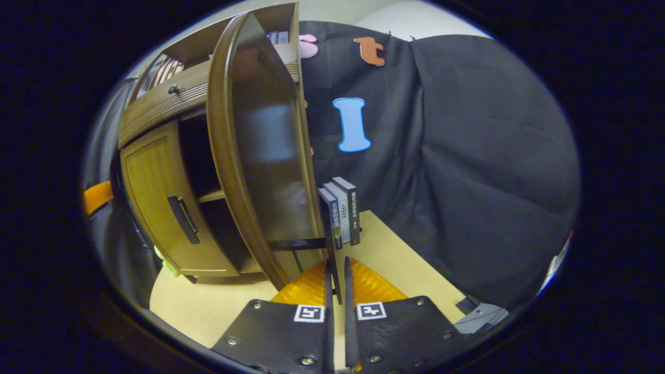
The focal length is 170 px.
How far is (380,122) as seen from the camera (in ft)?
2.698

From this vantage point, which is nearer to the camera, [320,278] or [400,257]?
[320,278]

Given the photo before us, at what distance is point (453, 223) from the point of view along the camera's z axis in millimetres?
770

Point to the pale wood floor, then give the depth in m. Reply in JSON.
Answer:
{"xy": [405, 259], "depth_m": 0.513}

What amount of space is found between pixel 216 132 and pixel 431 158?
102.7 cm

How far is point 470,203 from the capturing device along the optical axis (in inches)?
25.35

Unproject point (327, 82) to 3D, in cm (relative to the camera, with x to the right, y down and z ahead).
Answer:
(-3.2, -61.6, 67.1)

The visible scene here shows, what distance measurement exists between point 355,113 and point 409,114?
349mm

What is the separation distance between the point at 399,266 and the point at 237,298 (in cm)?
55.3

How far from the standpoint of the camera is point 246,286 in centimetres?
40.5

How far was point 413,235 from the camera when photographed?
1.102 meters

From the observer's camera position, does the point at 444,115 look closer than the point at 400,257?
No

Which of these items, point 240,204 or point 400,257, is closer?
point 240,204

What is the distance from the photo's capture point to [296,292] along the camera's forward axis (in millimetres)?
85

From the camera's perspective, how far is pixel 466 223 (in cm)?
68.1

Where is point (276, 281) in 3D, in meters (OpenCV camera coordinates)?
(-0.045, 0.080, 0.107)

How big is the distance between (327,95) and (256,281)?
3.097 feet

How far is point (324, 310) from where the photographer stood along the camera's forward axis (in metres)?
0.063
